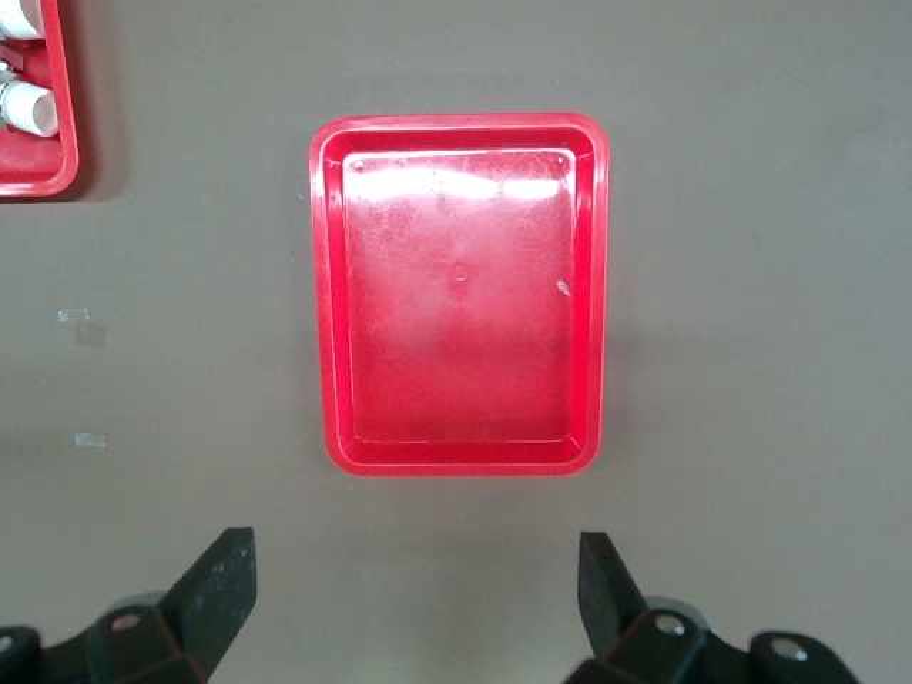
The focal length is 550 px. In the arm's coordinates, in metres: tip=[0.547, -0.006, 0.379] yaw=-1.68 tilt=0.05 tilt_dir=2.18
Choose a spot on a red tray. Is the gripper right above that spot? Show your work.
Red tray: pixel (460, 227)
Where the gripper would land: (459, 347)
Gap right in the image ≈ 0.003 m
Gap up in the image ≈ 0.116 m
Image right, in the arm's axes = (cos(yaw), sin(yaw)) = (cos(-1.68), sin(-1.68)) = (-0.109, -0.994)
Image up, in the arm's axes = (-sin(yaw), cos(yaw)) = (0.994, -0.109)
Move = gap right · image right + gap up · image up = 0.003 · (-0.109, -0.994) + 0.116 · (0.994, -0.109) = (0.115, -0.016) m
Target = tip + move = (0.547, -0.006) + (0.115, -0.016) = (0.662, -0.022) m
Distance to move = √(0.115² + (-0.016)²) = 0.116 m
Lined up (within 0.02 m)? 0.116 ≥ 0.02, so no
